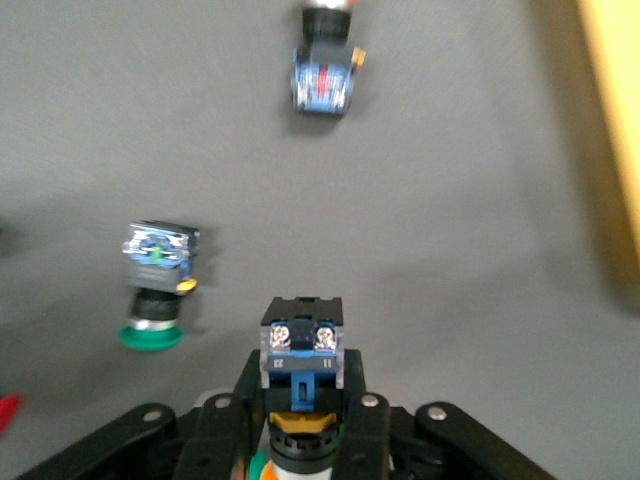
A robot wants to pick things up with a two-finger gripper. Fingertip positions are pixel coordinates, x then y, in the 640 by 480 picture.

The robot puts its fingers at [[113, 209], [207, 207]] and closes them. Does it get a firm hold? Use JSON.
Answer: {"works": false, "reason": "slips"}

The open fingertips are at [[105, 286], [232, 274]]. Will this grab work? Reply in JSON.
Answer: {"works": true}

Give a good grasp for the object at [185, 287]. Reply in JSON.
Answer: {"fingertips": [[126, 273], [214, 285]]}

